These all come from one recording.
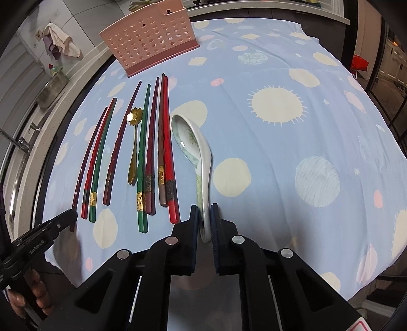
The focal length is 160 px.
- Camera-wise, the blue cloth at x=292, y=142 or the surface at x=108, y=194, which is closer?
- the blue cloth at x=292, y=142
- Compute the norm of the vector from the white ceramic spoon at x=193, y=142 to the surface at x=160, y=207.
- 6.9 cm
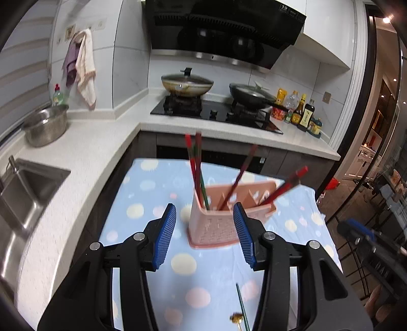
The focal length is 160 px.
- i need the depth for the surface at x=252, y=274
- 27.9 cm
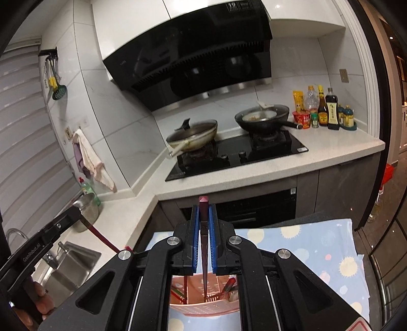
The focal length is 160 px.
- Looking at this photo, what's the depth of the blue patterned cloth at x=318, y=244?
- 32.4 cm
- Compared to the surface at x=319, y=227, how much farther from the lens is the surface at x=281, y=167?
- 25.2 cm
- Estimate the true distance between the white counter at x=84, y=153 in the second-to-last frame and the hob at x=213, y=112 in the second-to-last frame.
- 65.4 cm
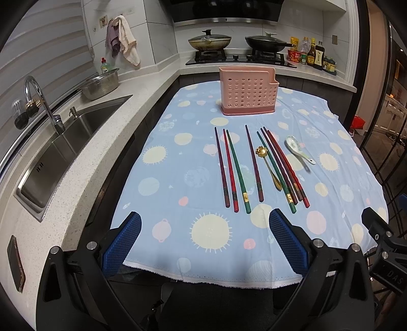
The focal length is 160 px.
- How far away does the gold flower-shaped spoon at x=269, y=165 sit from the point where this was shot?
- 31.9 cm
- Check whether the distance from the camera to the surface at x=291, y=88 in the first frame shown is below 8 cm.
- no
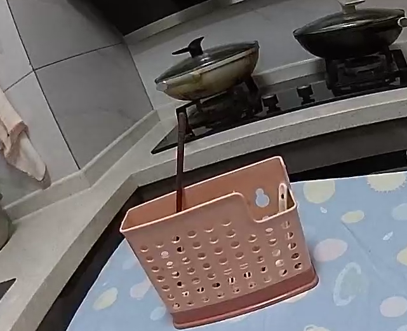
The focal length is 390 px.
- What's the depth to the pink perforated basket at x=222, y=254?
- 41.2 cm
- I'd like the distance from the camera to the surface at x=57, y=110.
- 100.3 cm
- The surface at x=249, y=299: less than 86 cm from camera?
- yes
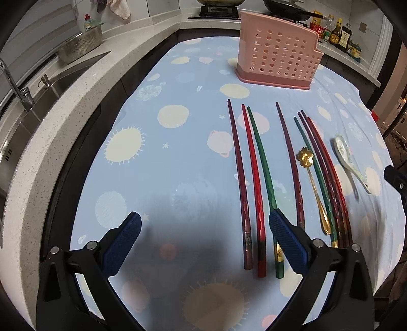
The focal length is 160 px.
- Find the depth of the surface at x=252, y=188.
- 16.9 cm
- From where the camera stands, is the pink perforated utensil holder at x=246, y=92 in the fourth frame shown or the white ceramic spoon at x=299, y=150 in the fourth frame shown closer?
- the white ceramic spoon
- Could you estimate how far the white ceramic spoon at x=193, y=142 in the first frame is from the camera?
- 15.4 cm
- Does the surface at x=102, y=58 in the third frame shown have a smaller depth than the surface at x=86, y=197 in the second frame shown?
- no
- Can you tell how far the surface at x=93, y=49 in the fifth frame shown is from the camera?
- 124.3 cm
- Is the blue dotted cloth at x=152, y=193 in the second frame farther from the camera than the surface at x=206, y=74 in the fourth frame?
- no
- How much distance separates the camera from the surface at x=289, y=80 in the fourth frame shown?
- 77.9 cm
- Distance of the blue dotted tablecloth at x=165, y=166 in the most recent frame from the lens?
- 18.6 cm
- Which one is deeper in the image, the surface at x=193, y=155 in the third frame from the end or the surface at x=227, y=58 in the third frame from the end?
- the surface at x=227, y=58 in the third frame from the end
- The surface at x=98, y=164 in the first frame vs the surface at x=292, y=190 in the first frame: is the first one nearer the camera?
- no
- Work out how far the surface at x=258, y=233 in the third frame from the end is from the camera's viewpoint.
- 22.5 cm
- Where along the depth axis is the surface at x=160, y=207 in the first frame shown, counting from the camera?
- 14.0 cm
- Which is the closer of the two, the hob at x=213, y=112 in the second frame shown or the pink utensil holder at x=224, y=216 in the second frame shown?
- the pink utensil holder
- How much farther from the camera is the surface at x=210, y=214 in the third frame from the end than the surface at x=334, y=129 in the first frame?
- 13.6 cm
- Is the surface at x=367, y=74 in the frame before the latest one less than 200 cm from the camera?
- yes
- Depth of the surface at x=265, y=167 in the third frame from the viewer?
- 65.2 cm
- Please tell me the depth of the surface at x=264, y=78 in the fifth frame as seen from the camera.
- 139.1 cm
